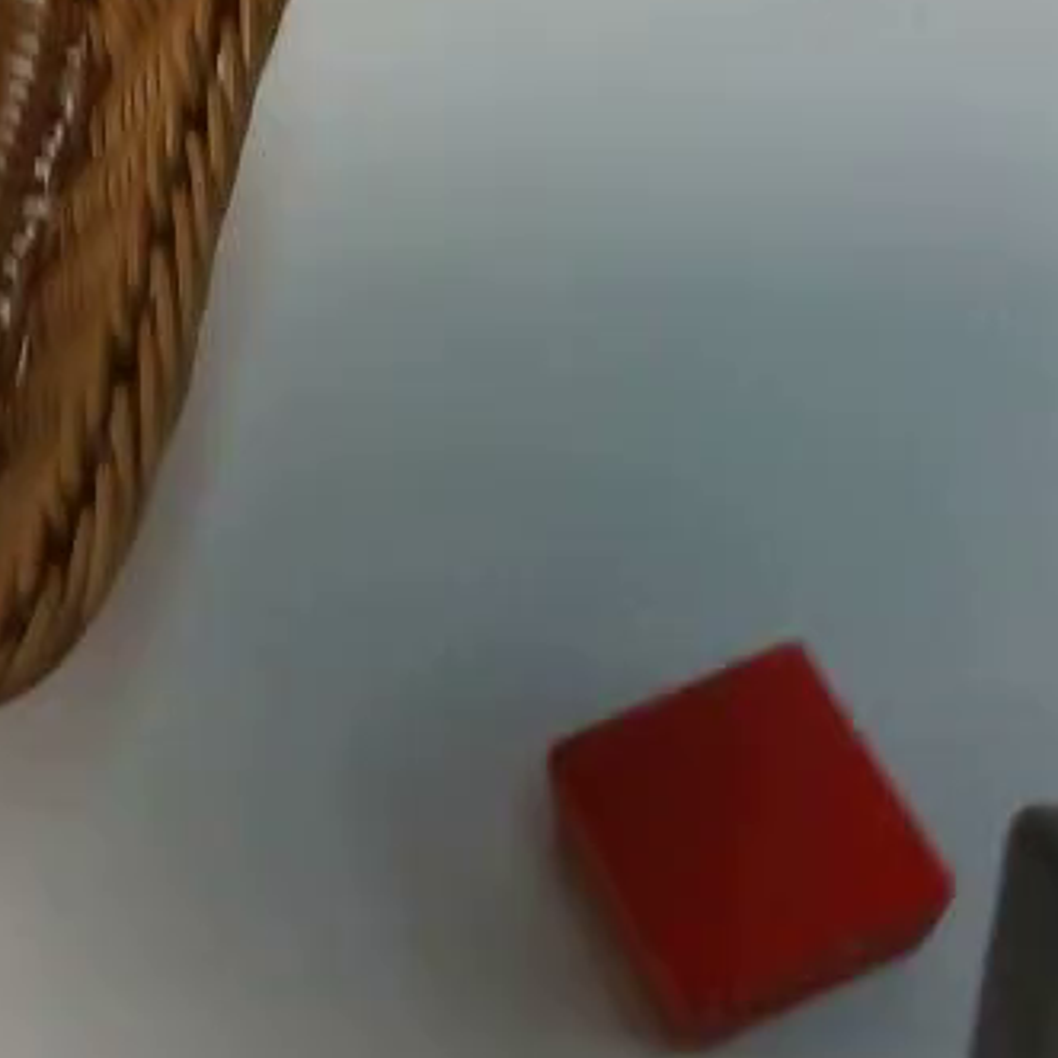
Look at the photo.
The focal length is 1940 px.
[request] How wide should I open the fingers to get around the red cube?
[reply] 0.053 meters
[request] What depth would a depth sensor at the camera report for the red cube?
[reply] 0.327 meters
